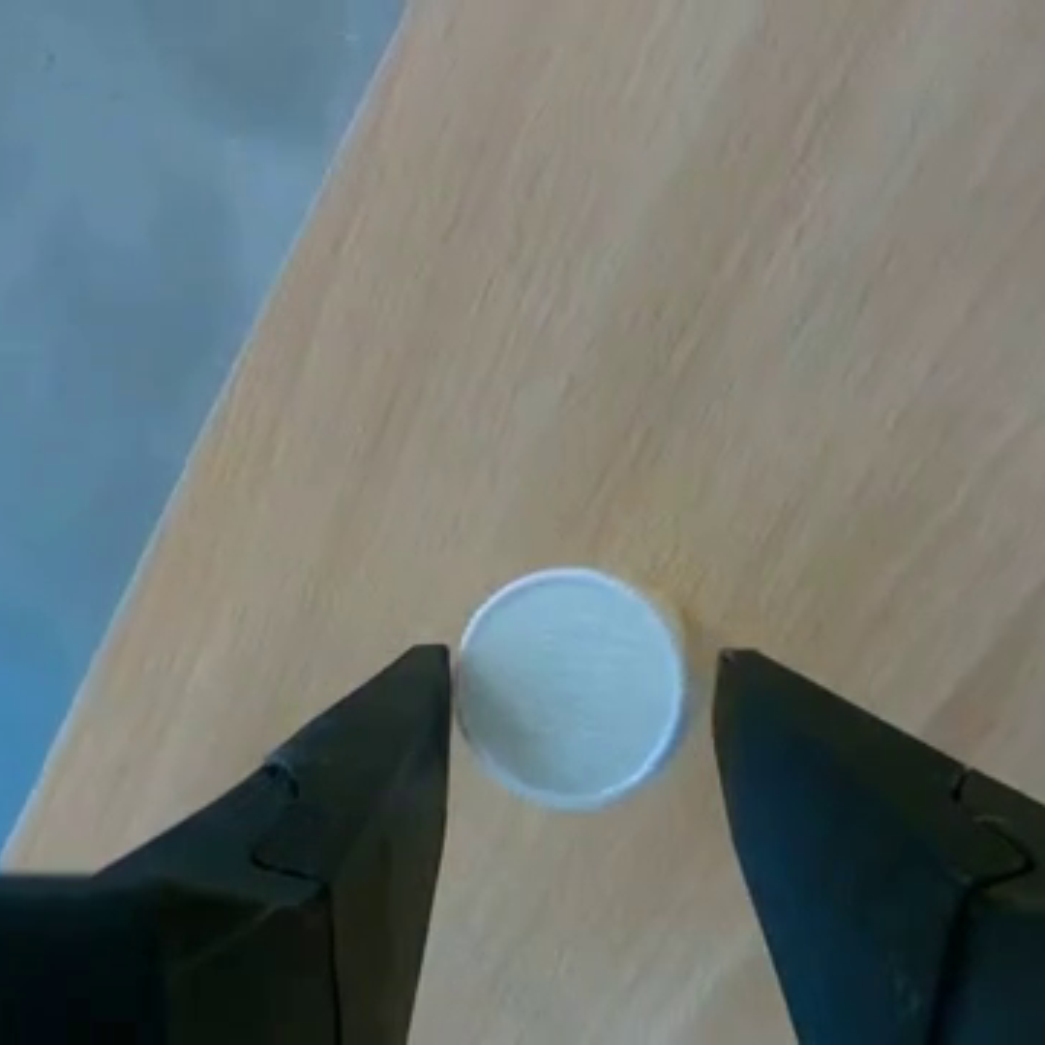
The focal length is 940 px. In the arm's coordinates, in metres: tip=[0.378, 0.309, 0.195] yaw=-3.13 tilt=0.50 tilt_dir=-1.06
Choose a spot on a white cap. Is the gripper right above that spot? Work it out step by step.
White cap: at (576, 680)
Going straight down, the gripper lands at: (601, 694)
Gap right in the picture ≈ -0.001 m
Gap up in the picture ≈ 0.003 m
Picture right, in the arm's axes = (cos(yaw), sin(yaw)) = (cos(-3.13), sin(-3.13)) = (-1.000, -0.012)
Picture up, in the arm's axes = (-sin(yaw), cos(yaw)) = (0.012, -1.000)
Move = gap right * picture right + gap up * picture up = -0.001 * (-1.000, -0.012) + 0.003 * (0.012, -1.000) = (0.001, -0.003) m
Target = tip + move = (0.378, 0.309) + (0.001, -0.003) = (0.379, 0.306) m
Length of the move = sqrt(0.001^2 + (-0.003)^2) = 0.003 m
Lined up (within 0.02 m)? 0.003 < 0.02, so yes
